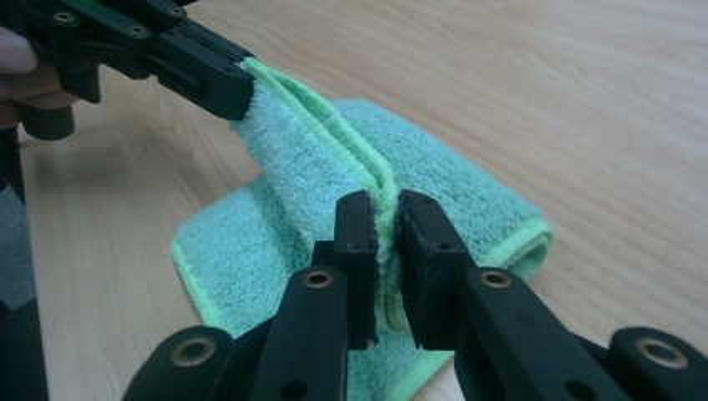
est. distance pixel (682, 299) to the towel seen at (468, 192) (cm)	8.8
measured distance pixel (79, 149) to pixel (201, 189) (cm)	12.5
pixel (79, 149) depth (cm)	26.3
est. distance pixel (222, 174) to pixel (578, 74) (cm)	23.8
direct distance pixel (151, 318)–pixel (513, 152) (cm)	19.7
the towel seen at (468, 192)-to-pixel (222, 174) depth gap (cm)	8.0
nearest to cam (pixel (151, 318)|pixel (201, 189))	pixel (151, 318)
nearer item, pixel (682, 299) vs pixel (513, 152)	pixel (682, 299)
